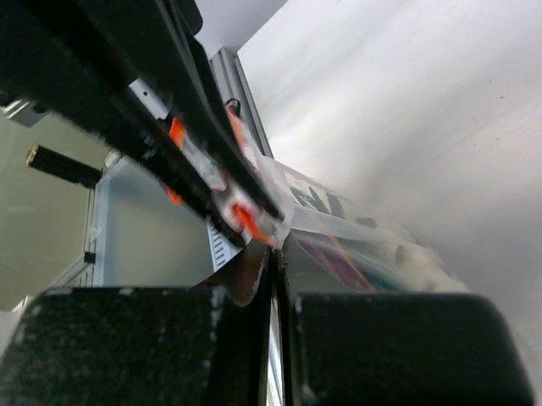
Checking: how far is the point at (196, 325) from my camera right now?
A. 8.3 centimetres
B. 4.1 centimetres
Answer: B
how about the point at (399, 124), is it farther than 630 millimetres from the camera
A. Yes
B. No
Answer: B
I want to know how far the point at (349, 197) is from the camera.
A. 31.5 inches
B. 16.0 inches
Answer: B
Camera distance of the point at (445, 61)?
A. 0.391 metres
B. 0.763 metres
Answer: A
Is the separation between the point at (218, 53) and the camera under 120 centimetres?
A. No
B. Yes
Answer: B
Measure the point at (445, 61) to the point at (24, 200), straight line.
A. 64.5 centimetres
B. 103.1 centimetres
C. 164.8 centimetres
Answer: C
